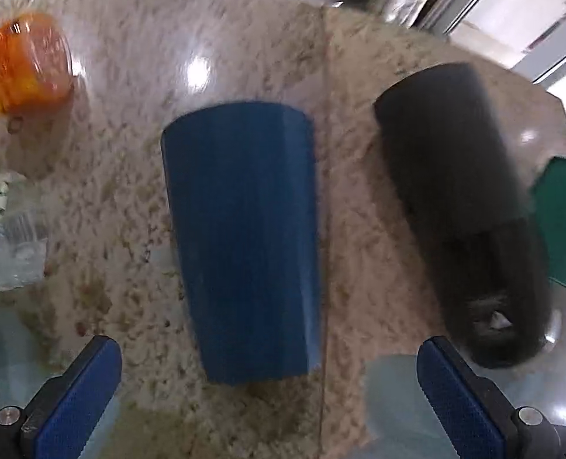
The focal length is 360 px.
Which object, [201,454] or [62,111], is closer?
[201,454]

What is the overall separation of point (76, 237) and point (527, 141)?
36.1 centimetres

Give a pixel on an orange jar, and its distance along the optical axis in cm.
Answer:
(16,65), 15.2 cm

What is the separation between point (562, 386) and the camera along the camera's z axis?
22.3cm

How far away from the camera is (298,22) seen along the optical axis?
0.240 metres

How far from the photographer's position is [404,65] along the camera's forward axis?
0.845ft

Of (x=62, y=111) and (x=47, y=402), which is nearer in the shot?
(x=47, y=402)

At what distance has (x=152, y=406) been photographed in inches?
6.42

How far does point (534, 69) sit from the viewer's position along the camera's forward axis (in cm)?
81.7

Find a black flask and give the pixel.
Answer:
(463, 223)

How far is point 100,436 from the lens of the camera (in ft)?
0.499

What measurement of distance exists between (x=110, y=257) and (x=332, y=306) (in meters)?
0.125

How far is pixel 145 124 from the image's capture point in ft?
0.645

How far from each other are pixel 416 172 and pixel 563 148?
0.242 meters

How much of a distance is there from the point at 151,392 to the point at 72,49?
230 millimetres

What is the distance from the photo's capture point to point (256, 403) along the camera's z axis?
17.5cm

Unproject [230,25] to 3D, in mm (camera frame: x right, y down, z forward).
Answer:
(-37, -146, 226)

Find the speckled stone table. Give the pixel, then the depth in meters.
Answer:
(223, 433), 0.167 meters

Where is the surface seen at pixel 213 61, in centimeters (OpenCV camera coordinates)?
(-4.5, -11.1, 21.6)

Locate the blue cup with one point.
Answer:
(244, 240)
